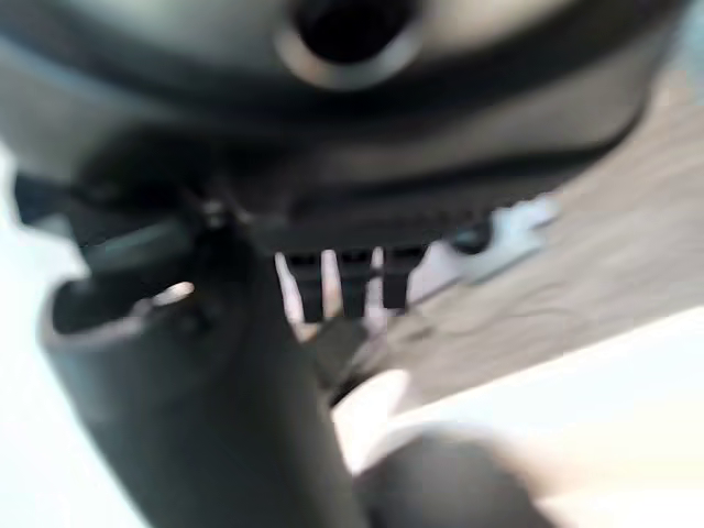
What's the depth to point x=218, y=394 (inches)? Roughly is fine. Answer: 3 in
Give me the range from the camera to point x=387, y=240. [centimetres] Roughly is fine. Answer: 8 cm
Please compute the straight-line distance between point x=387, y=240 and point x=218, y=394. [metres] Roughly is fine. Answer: 0.05 m
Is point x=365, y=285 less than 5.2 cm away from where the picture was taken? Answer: no
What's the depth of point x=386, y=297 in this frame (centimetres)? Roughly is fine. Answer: 13 cm
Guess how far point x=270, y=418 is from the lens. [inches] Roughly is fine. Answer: 3 in
